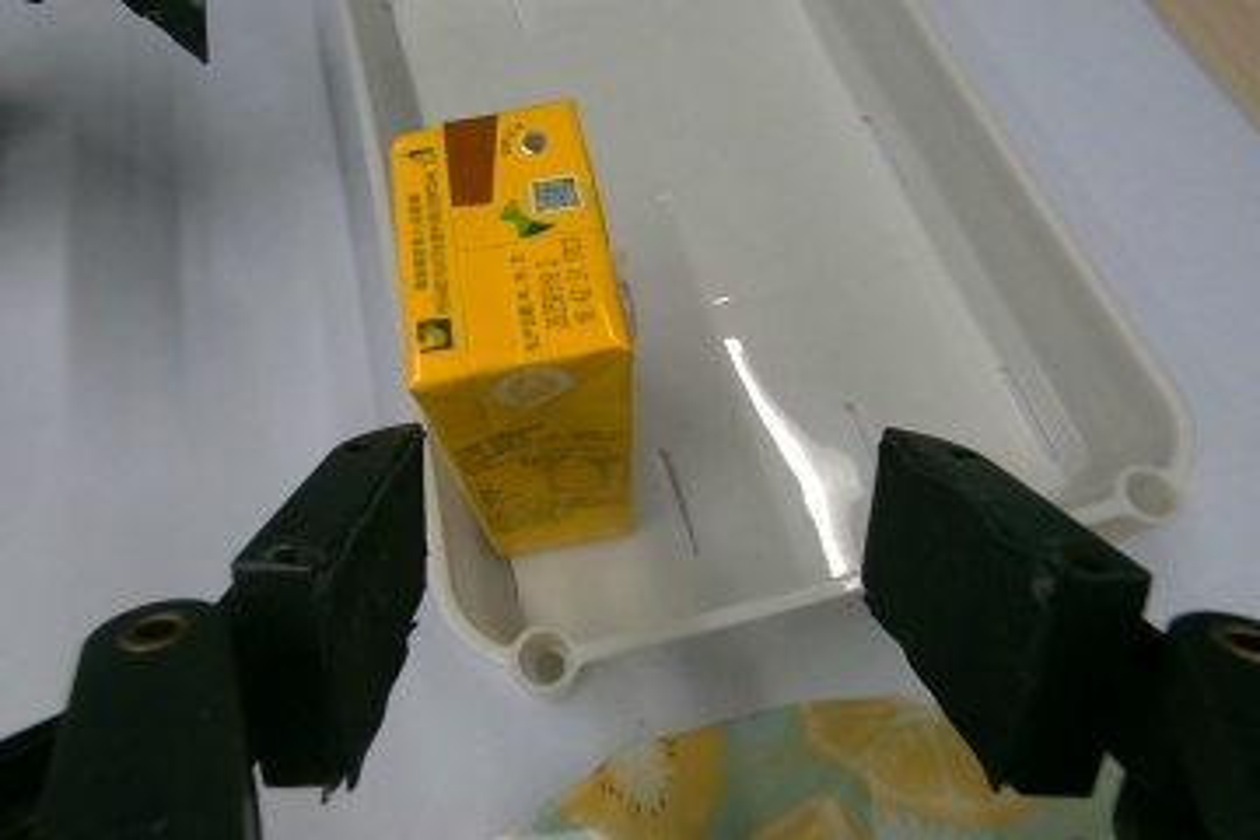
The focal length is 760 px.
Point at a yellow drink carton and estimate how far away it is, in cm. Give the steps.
Position in the image: (509, 292)
Opposite edges: (408, 354), (620, 308)
Size in the image = √((620 - 408)² + (354 - 308)²) = 217 px
Actual size ≈ 3.9 cm
Distance from the camera = focal length × actual size / size in the image = 760 × 3.9 / 217 = 13.7 cm
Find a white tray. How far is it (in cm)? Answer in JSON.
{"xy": [869, 292], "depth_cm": 27.0}
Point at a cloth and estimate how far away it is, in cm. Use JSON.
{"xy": [845, 768], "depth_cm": 15.1}
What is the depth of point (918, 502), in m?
0.088
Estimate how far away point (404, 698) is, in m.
0.216
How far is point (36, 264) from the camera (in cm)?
28.4
